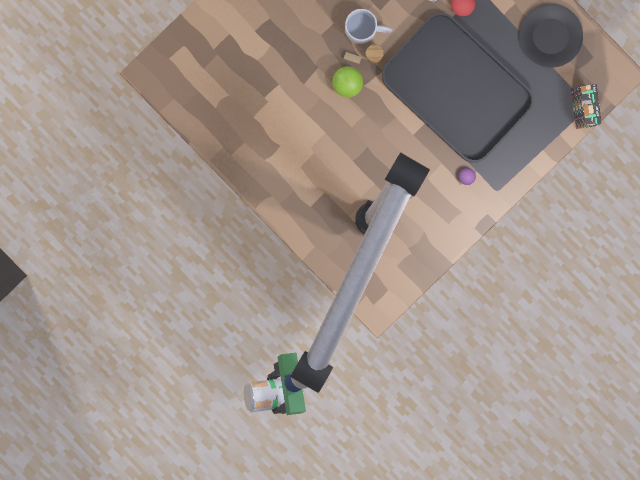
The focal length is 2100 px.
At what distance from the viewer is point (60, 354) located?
5.516 metres

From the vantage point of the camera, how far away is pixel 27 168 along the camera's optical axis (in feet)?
18.086

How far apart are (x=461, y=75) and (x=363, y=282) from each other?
832 mm

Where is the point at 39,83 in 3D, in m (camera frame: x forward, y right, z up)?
(5.511, -0.737, 0.411)

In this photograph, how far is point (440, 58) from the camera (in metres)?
4.873

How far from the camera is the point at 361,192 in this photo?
4879mm

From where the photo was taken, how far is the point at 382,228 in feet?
13.688

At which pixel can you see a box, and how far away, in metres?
[586,106], 4.705 metres

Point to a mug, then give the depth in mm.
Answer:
(363, 26), 4872 mm

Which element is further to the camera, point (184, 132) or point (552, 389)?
point (552, 389)

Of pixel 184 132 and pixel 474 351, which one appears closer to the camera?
pixel 184 132

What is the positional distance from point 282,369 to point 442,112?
787 millimetres

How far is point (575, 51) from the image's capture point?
486.2 cm

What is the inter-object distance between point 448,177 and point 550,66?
349mm

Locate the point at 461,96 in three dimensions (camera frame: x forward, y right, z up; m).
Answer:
(4.873, 0.329, 0.334)

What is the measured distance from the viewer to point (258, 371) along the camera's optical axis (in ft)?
18.097

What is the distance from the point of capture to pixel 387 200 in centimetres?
415.2

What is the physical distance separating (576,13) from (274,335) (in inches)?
48.65
